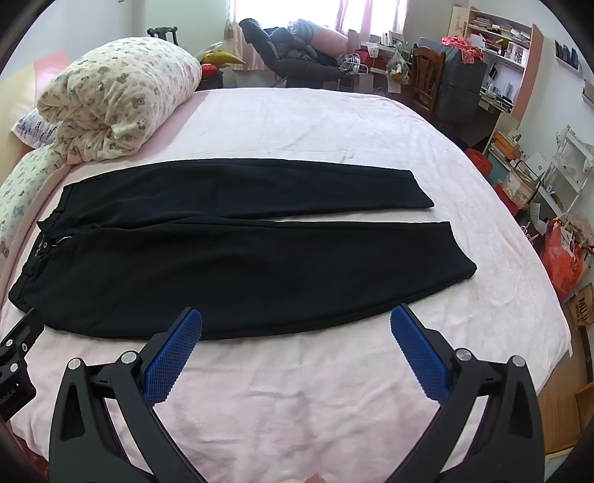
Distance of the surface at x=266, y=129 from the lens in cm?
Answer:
About 62.1 cm.
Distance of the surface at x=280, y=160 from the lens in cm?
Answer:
About 50.8 cm.
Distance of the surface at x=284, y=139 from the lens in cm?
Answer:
About 58.7 cm.
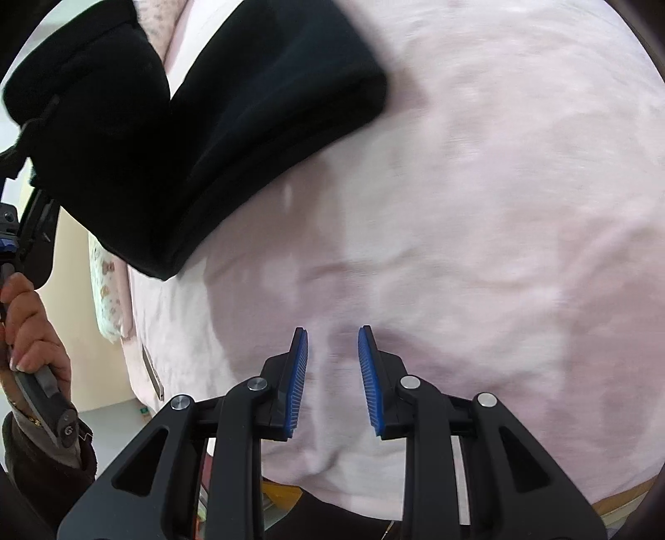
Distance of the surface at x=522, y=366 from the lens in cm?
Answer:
About 8.1 cm.
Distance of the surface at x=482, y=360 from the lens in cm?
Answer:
About 9.2 cm.
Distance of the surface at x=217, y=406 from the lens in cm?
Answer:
About 7.1 cm.
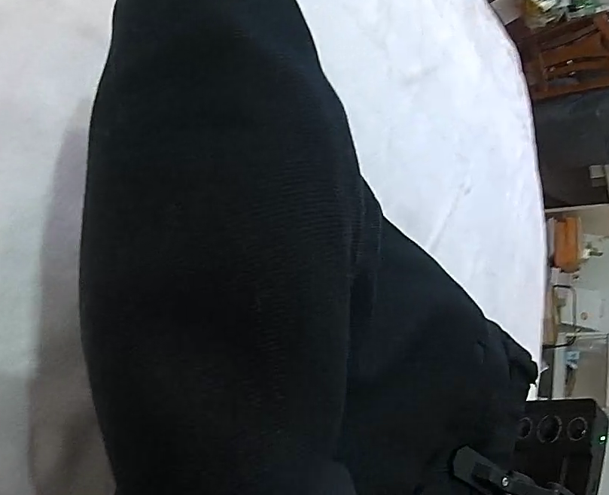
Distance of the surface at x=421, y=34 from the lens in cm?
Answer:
About 51.4 cm.
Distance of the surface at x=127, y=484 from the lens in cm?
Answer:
About 6.4 cm.
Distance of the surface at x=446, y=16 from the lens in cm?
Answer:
About 64.0 cm.
